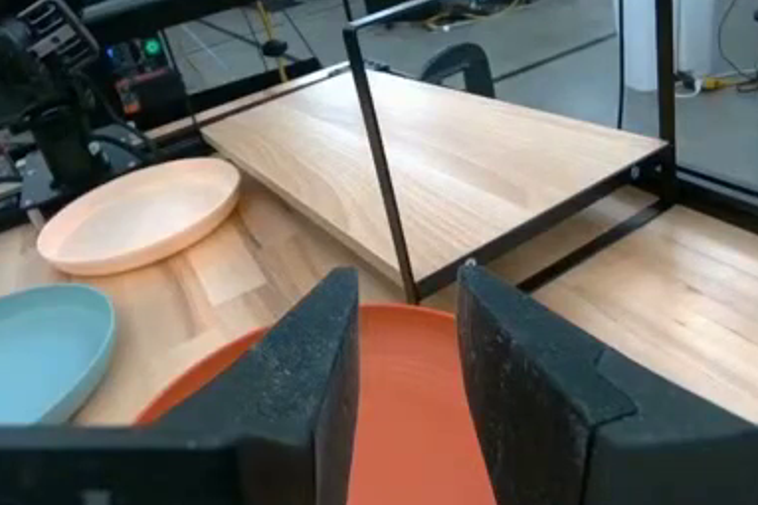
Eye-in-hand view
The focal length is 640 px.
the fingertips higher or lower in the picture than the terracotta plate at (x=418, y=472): higher
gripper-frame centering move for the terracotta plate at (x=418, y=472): 0.7 inches right, 6.2 inches down
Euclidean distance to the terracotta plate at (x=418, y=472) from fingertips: 7.7 inches
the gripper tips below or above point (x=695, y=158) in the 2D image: below
